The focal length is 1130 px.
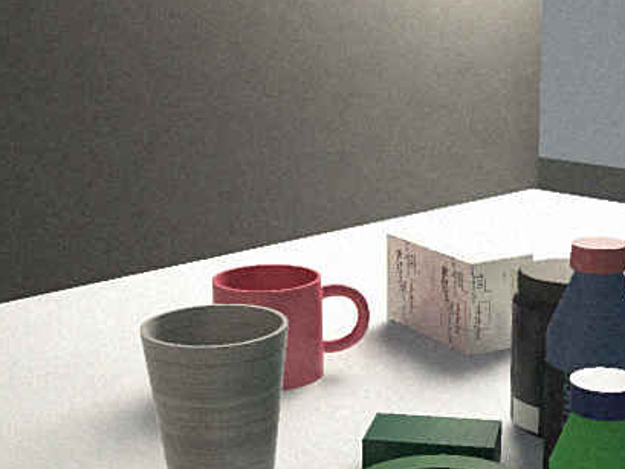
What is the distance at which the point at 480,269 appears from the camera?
0.875 meters

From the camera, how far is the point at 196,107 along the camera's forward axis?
3.890ft

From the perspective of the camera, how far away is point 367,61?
1333 millimetres

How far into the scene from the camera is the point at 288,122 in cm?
126.8

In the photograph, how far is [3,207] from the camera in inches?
41.92

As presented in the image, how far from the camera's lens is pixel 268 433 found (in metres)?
0.640
